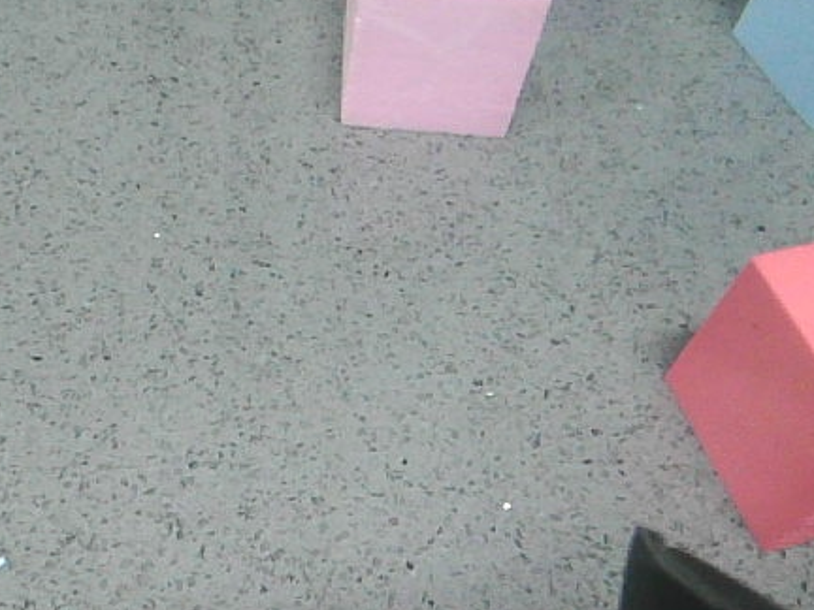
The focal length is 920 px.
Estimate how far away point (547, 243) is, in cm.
32.2
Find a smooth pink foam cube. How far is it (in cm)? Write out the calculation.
Location: (788, 381)
Edge pixels: (785, 251), (785, 546)
Span in the image = 546 - 251 = 295 px
Actual span ≈ 8.2 cm
Depth = focal length · actual span / span in the image = 920 · 8.2 / 295 = 25.6 cm
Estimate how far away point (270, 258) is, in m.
0.310
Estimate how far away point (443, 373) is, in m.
0.290
